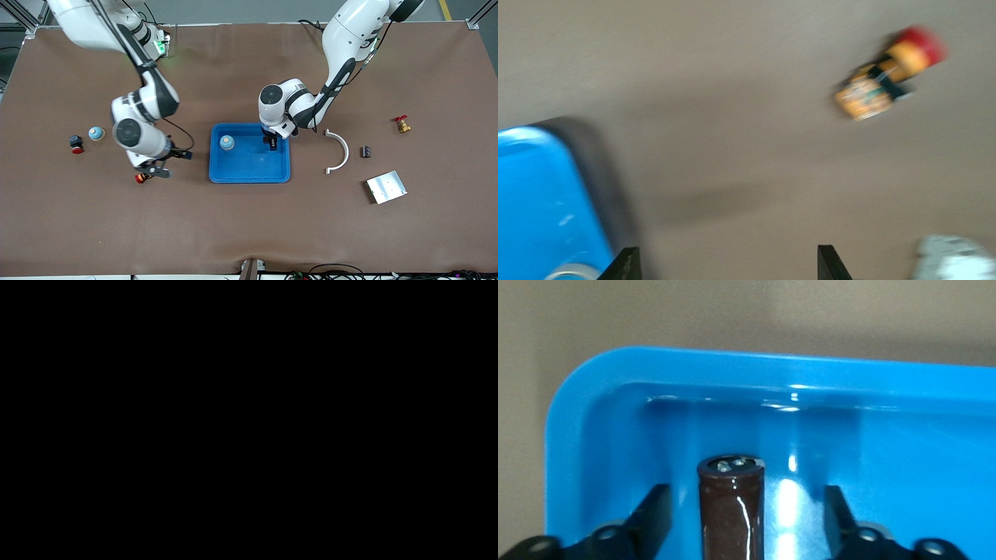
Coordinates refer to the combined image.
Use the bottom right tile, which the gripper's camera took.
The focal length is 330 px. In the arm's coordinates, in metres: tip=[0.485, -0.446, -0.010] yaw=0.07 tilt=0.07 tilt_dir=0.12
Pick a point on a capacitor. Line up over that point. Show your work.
Capacitor: pixel (732, 519)
Spot straight below the gripper: (746, 511)
Gap right in the image ≈ -0.005 m
Gap up in the image ≈ 0.009 m (as if seen from straight overhead; perspective puts the point's pixel below the landing spot)
Image right, in the arm's axes = (cos(yaw), sin(yaw)) = (cos(0.07), sin(0.07)) = (0.998, 0.070)
Image up, in the arm's axes = (-sin(yaw), cos(yaw)) = (-0.070, 0.998)
Move = gap right * image right + gap up * image up = -0.005 * (0.998, 0.070) + 0.009 * (-0.070, 0.998) = (-0.006, 0.009) m
Goal = tip + move = (0.485, -0.446) + (-0.006, 0.009) = (0.479, -0.437) m
Length of the move = sqrt((-0.006)^2 + 0.009^2) = 0.011 m
Lined up to begin with (within 0.02 m)? 0.011 < 0.02, so yes
